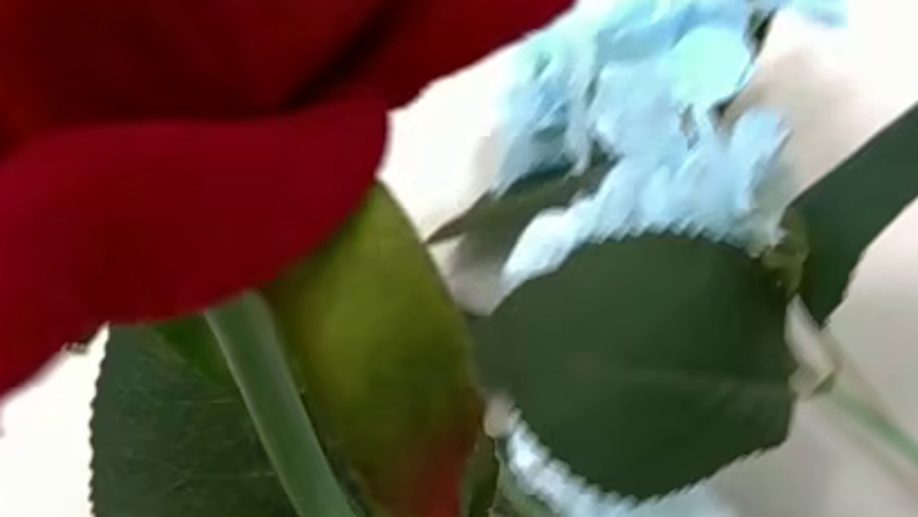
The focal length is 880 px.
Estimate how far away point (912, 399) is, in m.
0.361
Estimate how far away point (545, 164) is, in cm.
38.8
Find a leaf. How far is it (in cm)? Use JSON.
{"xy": [654, 365], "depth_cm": 26.3}
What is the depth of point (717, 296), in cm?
27.0
